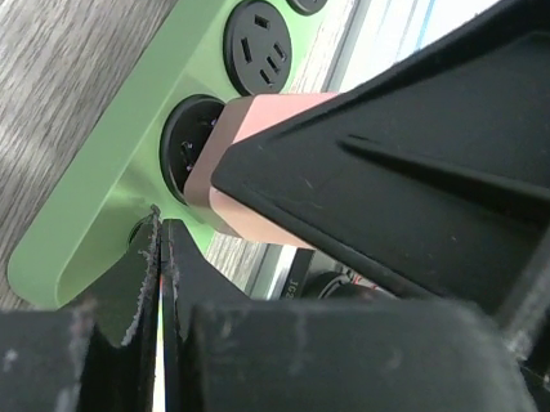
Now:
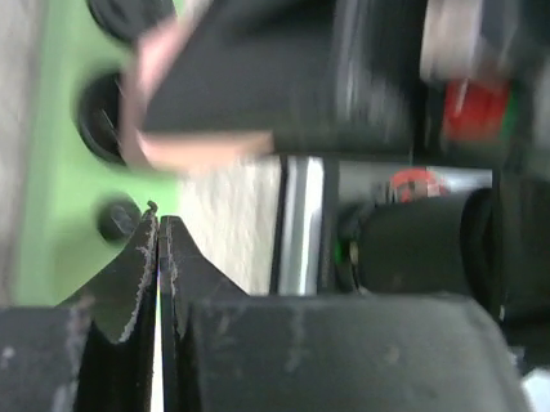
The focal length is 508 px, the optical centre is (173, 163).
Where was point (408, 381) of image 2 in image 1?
on the gripper
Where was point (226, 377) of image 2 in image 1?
on the gripper
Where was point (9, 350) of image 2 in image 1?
on the gripper
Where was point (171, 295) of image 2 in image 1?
on the gripper
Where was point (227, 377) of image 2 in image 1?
on the gripper
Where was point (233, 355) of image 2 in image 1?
on the gripper
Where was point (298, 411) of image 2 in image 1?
on the gripper
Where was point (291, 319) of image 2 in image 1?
on the gripper
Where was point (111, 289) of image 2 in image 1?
on the gripper
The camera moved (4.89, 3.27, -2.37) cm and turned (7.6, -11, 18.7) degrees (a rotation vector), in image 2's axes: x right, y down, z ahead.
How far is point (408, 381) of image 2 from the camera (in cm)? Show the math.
In image 1: it moves with the camera, so can't triangulate
Depth ~ 3.1 cm
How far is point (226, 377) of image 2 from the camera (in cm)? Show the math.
In image 1: it moves with the camera, so can't triangulate
Depth ~ 3.3 cm
